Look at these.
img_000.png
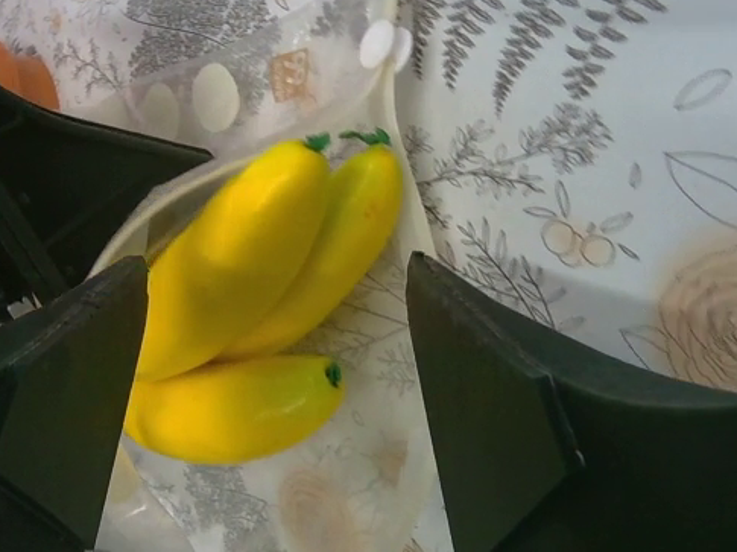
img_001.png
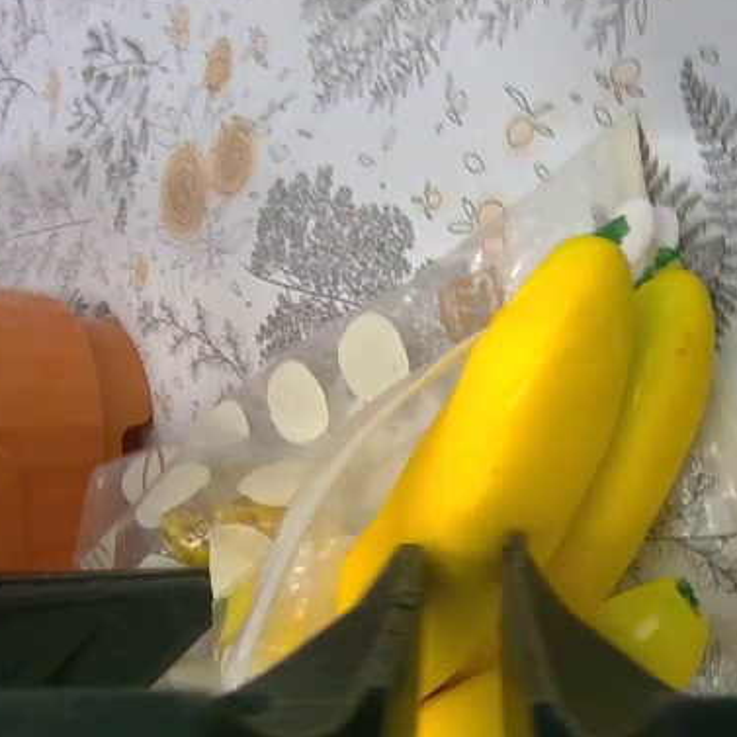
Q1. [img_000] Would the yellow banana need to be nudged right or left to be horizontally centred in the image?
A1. right

